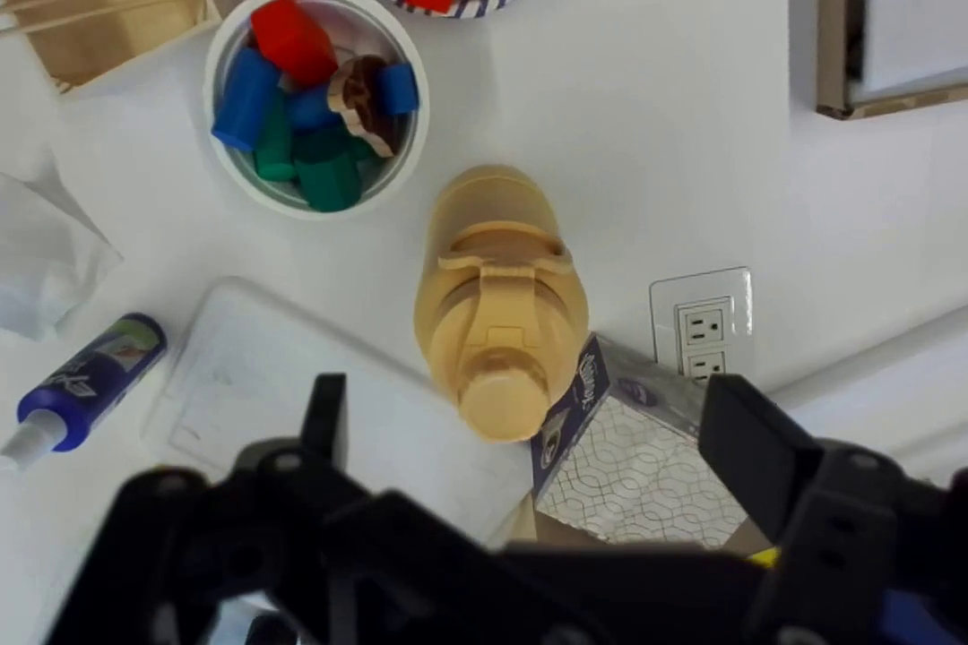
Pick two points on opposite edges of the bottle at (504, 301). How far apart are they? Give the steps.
Physical span ≈ 8.2 cm
Edge pixels: (415, 337), (577, 273)
Span in the image = √((577 − 415)² + (337 − 273)²) = 174 px
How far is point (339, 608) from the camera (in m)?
0.10
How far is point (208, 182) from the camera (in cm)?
51.7
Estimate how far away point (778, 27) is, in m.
0.44
